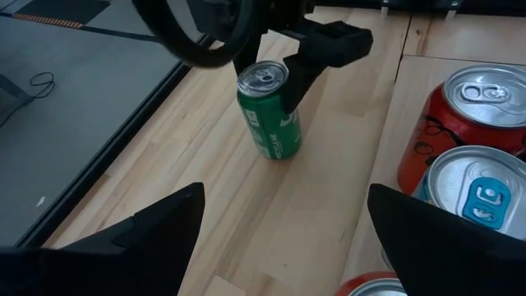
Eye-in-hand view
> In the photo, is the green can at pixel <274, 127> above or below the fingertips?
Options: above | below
above
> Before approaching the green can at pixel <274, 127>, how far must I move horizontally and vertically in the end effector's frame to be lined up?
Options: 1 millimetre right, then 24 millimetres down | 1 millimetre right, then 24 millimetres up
1 millimetre right, then 24 millimetres down
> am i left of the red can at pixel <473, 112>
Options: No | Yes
Yes
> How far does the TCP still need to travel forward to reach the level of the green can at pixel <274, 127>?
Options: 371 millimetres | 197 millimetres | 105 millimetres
197 millimetres
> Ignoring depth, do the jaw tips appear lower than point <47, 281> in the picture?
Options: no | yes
no
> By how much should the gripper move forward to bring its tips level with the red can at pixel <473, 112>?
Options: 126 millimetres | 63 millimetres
63 millimetres
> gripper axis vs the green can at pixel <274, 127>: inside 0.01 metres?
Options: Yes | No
No
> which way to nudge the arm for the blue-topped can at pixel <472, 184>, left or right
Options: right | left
right
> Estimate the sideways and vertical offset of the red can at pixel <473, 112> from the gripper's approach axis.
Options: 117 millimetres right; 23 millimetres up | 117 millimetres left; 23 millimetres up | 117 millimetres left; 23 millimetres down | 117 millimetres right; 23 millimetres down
117 millimetres right; 23 millimetres up
